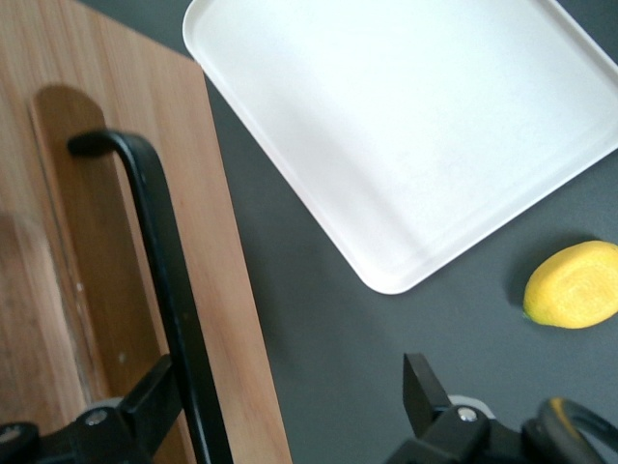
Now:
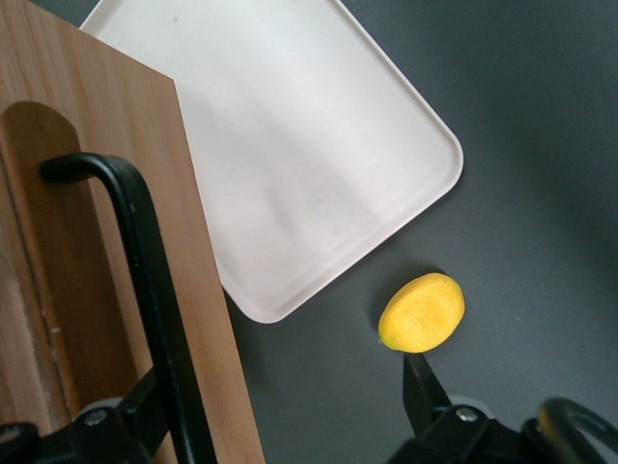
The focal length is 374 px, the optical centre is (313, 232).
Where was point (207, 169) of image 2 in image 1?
[328, 133]
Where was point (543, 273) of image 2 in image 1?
out of view
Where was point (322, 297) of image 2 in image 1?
[452, 267]
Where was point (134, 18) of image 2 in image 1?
out of view
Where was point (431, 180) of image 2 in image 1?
[592, 135]
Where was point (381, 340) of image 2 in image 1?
[529, 314]
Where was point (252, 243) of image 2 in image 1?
[376, 209]
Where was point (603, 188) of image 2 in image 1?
out of view
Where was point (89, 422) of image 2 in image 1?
on the gripper
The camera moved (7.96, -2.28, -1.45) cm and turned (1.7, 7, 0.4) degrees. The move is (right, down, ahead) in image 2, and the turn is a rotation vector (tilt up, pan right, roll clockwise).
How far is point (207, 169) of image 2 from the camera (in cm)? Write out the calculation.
In image 1: (328, 133)
Lens distortion: small
Corrected for the turn = (328, 133) rotated by (-1.7, -7, -0.4) degrees = (282, 145)
Disparity in x = 282 - 207 = 75 px
Pixels from centre = 282 - 313 = -31 px
Depth = (focal length × move right - pixels from centre × move ahead) / disparity = (374 × 7.96 - (-31) × (-1.45)) / 75 = (2977.04 - 44.95) / 75 = 2932.09 / 75 = 39.1 cm
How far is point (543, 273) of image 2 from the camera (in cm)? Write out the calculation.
In image 1: out of view, so can't triangulate
Depth by eye ≈ 32.8 cm
